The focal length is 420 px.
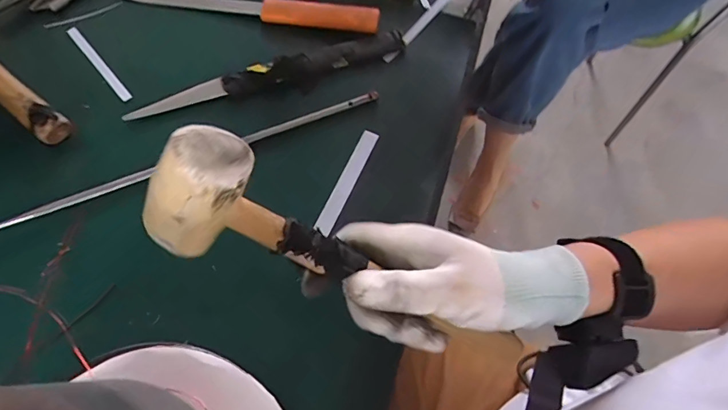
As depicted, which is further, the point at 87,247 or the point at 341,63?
the point at 341,63

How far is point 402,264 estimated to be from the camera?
0.843ft

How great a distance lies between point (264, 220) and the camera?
235 mm

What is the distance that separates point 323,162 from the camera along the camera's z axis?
38.1 centimetres

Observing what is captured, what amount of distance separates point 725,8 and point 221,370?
0.930 metres

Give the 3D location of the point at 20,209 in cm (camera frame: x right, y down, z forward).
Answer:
(-28.4, 0.4, 34.4)

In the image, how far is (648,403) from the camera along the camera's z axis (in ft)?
0.769

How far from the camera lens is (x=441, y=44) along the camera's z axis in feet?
1.382

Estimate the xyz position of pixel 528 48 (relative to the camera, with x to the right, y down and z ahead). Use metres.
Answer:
(0.346, -0.328, 0.875)

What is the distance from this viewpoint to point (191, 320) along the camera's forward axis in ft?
1.045

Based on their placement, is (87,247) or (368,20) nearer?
(87,247)

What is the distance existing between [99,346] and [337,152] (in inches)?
9.60

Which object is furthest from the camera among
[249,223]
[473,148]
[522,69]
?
[473,148]

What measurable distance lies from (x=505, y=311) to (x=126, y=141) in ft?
1.100

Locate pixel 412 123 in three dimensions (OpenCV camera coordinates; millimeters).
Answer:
(45, -74, 380)

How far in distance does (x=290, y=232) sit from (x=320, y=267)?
29mm

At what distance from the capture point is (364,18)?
1.380ft

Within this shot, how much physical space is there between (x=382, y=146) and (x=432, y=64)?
0.327ft

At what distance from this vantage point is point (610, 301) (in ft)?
0.919

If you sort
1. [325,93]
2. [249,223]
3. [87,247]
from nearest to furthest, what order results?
[249,223] < [87,247] < [325,93]

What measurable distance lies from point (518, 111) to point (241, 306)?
0.826 m

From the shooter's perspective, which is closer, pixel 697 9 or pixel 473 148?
pixel 697 9

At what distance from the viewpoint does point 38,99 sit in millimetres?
366
